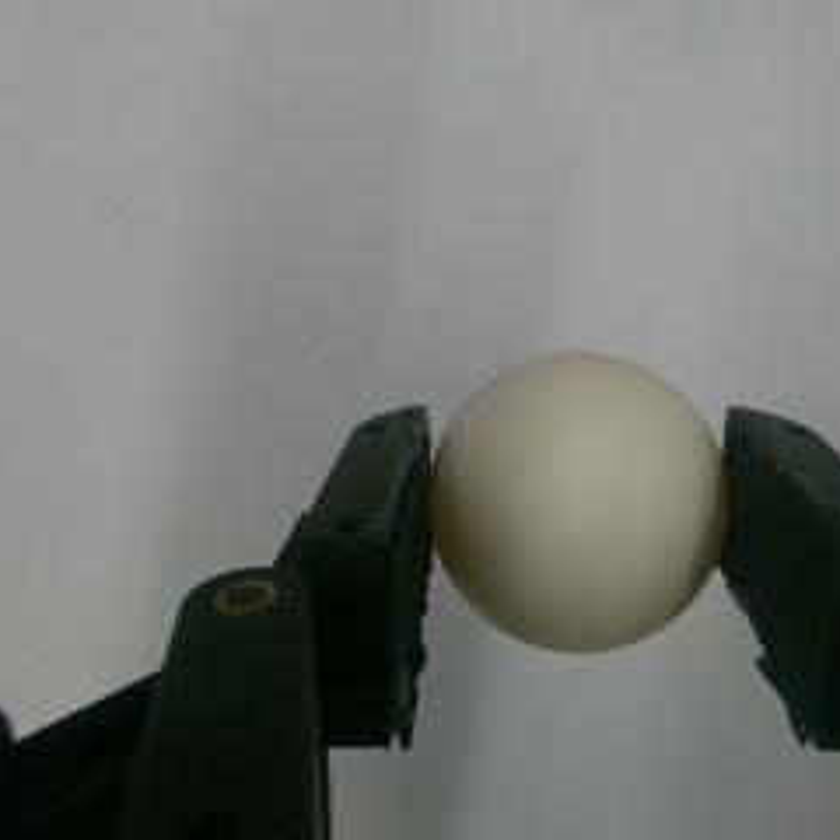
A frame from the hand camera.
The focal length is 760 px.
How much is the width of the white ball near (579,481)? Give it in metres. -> 0.033
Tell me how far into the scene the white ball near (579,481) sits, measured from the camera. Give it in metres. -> 0.080
